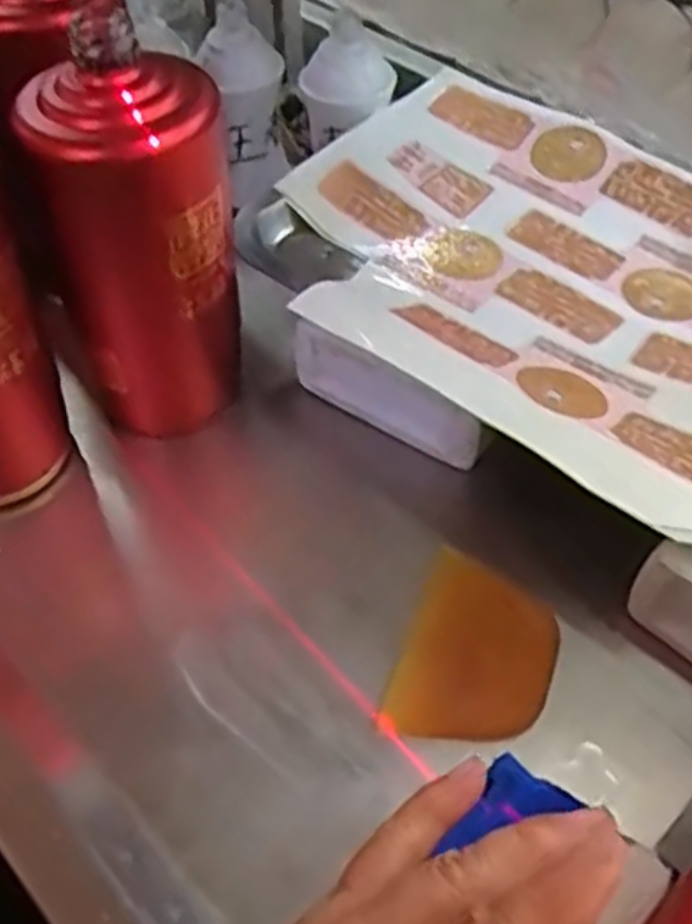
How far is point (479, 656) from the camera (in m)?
0.374
